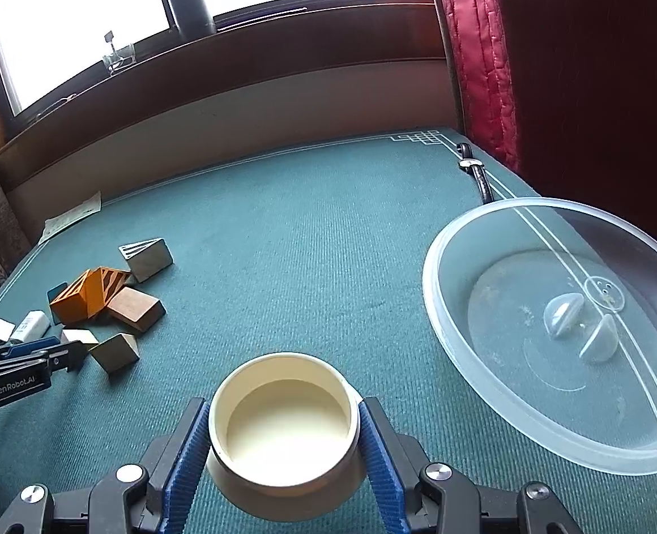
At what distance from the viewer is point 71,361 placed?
21.0cm

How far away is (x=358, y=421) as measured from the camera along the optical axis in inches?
4.03

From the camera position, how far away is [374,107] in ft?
1.848

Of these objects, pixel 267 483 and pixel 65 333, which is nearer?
pixel 267 483

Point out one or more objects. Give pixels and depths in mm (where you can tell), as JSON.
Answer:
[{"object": "clear round lid", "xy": [574, 341]}, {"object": "empty cream cup", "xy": [285, 435], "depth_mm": 109}]

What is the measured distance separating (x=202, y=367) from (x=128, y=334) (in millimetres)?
91

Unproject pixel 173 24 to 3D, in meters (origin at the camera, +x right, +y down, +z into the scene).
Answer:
(-0.280, -0.494, 0.518)

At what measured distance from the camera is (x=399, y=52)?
514 millimetres

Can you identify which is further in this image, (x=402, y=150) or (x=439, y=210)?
(x=402, y=150)

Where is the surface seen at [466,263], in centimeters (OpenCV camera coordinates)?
(10.0, -0.5, 23.9)

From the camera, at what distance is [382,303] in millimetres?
235

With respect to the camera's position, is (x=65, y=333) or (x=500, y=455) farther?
(x=65, y=333)

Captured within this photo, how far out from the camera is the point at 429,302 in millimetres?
182

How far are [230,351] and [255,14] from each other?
1.938ft

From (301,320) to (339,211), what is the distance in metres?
0.152

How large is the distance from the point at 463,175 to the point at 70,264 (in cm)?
51.8

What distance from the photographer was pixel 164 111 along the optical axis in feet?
1.785

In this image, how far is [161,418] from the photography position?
0.179m
